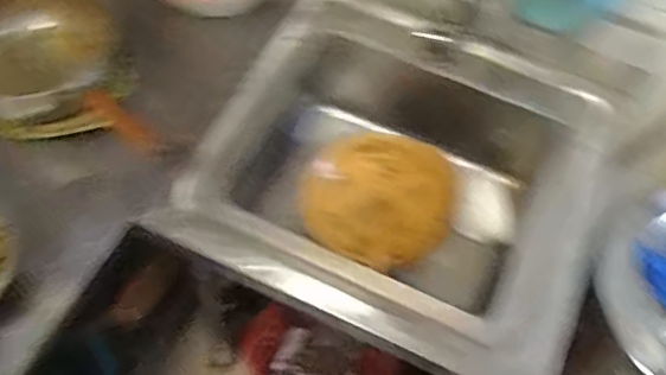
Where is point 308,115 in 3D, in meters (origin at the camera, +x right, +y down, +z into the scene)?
(-0.036, -0.107, 1.002)

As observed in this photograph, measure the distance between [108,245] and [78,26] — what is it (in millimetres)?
306

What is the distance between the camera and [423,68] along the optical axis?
3.120 ft

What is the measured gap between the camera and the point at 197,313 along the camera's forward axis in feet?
4.53

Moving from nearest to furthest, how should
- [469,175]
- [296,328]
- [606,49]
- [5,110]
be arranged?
1. [5,110]
2. [606,49]
3. [469,175]
4. [296,328]

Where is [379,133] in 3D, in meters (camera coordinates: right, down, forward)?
(0.068, -0.078, 0.976)

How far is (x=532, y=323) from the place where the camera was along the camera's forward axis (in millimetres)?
753

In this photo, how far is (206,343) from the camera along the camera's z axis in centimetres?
138.5

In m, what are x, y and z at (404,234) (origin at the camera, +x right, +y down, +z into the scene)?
(0.099, 0.065, 0.926)

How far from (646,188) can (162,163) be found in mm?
661

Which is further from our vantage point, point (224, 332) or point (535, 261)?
point (224, 332)

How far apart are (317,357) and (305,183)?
475 millimetres

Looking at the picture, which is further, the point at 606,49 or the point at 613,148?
the point at 613,148

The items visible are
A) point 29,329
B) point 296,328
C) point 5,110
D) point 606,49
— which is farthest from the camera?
point 296,328

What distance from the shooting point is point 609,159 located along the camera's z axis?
0.94 m

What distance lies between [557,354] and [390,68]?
0.45 metres

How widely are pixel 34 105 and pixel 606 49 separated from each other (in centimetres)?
70.4

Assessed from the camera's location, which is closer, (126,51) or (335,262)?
(335,262)

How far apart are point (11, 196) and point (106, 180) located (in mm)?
124

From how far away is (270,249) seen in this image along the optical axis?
30.14 inches

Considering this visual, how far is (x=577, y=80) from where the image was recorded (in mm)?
925

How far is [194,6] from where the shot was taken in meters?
0.91

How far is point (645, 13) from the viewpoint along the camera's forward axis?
2.718ft
